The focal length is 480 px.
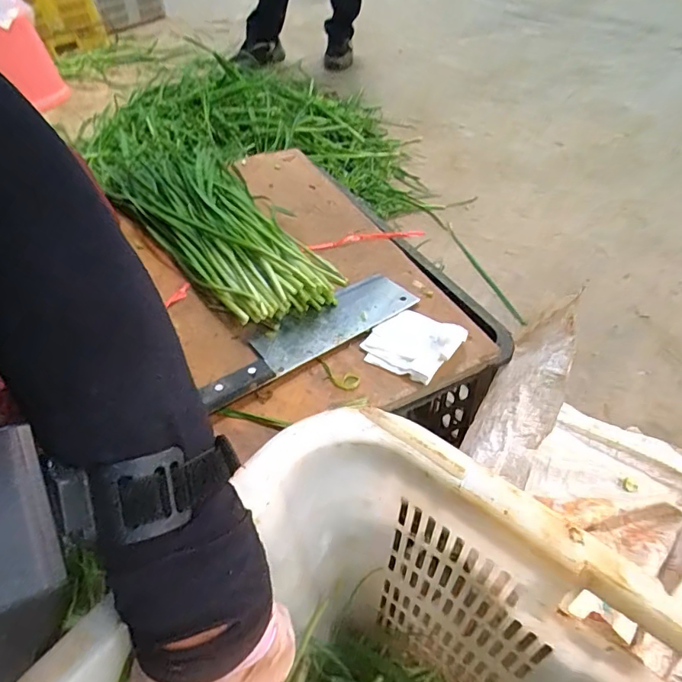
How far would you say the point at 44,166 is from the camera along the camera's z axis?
8.60 inches

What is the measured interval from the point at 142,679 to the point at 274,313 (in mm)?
308

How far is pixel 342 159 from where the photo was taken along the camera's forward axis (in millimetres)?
1096

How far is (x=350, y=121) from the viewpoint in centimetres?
115.2

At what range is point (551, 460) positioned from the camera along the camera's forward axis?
460 millimetres

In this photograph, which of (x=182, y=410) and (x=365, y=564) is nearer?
(x=182, y=410)

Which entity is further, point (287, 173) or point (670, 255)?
point (670, 255)

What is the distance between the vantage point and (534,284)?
93.3cm

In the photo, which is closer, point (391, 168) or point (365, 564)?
point (365, 564)

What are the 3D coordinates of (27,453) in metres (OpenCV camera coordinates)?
(-0.130, 0.046, 0.197)

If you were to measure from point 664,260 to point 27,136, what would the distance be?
1094 mm

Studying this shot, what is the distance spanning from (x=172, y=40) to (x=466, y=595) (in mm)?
2199

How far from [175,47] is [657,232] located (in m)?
1.822

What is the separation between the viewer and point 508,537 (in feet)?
0.892

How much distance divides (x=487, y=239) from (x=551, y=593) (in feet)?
2.807

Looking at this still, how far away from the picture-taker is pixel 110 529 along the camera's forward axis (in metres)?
0.206

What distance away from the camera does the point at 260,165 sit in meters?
0.723

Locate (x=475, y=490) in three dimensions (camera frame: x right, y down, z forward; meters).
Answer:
(0.079, 0.088, 0.280)

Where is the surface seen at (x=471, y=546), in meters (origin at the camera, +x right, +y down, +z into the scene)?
(0.086, 0.136, 0.315)

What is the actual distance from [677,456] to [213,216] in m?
0.607

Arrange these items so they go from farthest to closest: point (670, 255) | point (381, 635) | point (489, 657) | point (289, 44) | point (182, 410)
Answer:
point (289, 44)
point (670, 255)
point (381, 635)
point (489, 657)
point (182, 410)

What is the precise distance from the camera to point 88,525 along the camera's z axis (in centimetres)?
20.8

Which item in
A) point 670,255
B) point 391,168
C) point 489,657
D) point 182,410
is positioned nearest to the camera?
point 182,410
